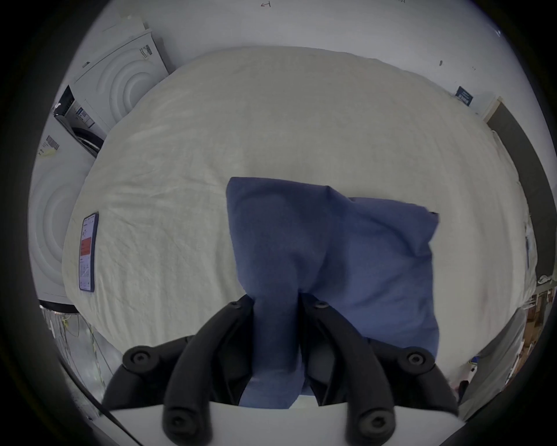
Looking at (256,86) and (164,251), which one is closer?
(164,251)

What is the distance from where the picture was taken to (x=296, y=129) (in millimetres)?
233

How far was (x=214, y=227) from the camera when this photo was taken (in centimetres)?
19.1

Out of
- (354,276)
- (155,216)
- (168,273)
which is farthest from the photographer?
(155,216)

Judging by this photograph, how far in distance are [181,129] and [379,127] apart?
38.1 cm

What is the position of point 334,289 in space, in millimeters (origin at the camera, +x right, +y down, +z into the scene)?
(56, 66, 150)

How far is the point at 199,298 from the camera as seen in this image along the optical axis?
0.163 meters

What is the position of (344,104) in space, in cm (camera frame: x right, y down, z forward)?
(13.0, -23.7, 25.7)

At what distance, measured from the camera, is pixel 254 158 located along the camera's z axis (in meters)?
0.219

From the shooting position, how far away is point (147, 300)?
0.531 feet

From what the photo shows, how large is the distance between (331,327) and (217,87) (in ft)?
1.607

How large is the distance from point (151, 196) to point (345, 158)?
12.05 inches

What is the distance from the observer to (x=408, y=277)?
147 mm

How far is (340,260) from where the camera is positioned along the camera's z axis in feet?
0.513

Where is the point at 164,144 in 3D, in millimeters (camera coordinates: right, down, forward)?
(-221, -153, 245)

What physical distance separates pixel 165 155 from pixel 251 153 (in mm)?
167

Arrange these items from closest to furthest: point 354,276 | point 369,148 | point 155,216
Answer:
1. point 354,276
2. point 155,216
3. point 369,148

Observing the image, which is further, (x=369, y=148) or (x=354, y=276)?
(x=369, y=148)

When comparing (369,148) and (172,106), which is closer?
(369,148)

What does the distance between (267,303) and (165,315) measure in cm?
16.4

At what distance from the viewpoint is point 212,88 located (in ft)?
0.987

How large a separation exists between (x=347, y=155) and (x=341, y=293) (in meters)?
0.186

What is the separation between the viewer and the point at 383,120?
9.59 inches
